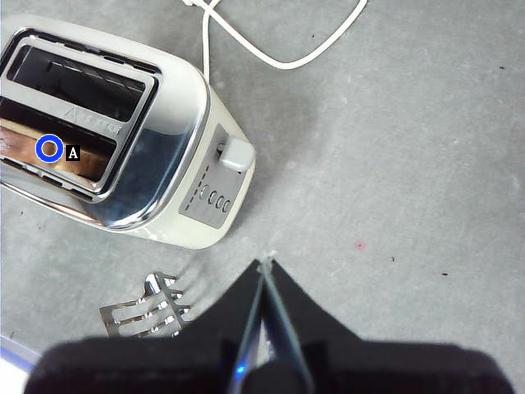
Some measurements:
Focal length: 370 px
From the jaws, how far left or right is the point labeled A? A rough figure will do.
Just about 155 mm left.

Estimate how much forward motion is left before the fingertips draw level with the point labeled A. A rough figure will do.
About 142 mm, forward only.

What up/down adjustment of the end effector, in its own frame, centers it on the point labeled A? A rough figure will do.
Target offset 9 mm up.

